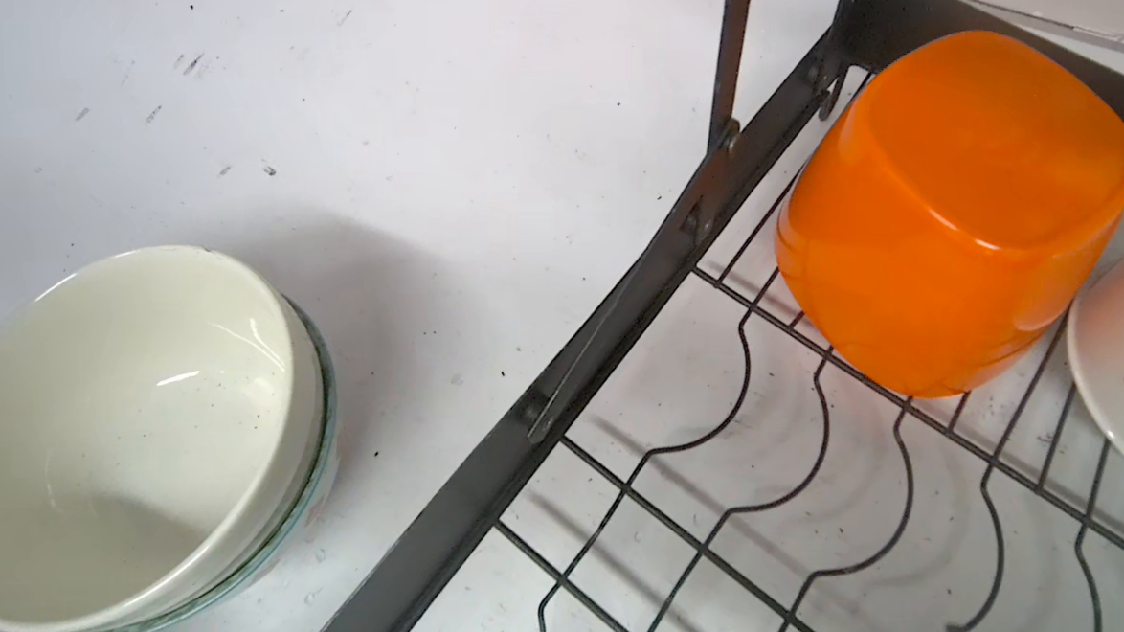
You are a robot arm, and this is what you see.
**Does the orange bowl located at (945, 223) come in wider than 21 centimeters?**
nope

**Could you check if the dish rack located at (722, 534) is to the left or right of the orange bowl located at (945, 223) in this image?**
left

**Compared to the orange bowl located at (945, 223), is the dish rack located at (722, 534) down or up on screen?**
down

